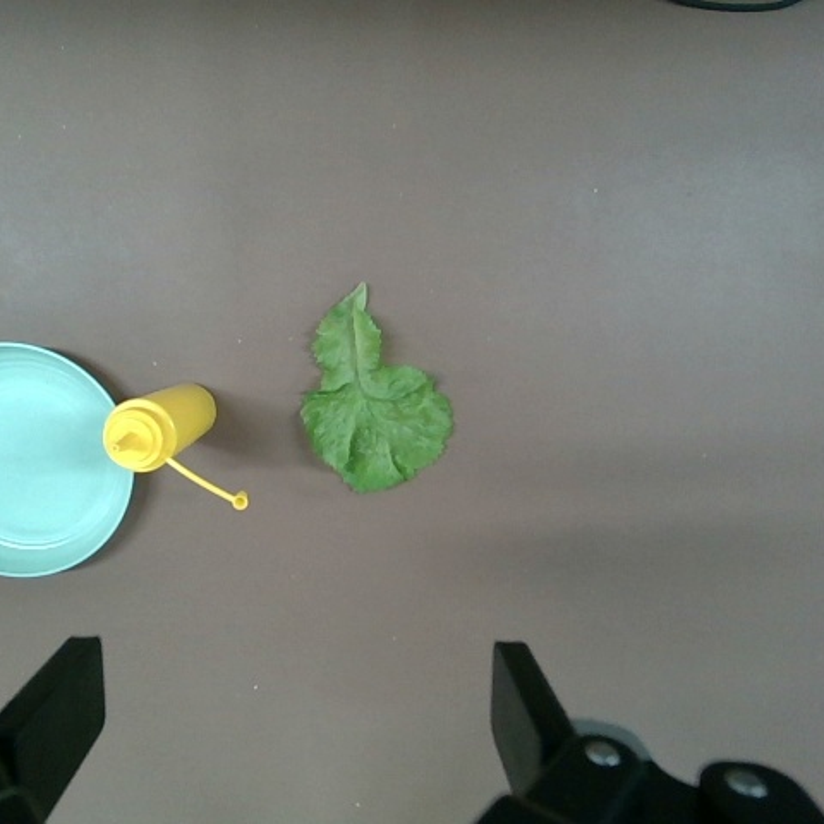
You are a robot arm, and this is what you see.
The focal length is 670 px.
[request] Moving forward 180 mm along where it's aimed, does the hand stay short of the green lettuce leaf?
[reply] Yes.
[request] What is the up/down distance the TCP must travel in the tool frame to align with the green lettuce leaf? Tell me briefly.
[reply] 9 mm up in the wrist view.
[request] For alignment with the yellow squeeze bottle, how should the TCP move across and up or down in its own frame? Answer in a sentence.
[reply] Adjust 111 mm left and 21 mm up.
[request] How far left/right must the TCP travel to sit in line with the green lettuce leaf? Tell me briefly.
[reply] Maybe 42 mm right.
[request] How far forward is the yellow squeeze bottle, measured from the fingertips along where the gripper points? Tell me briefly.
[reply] Around 253 mm forward.
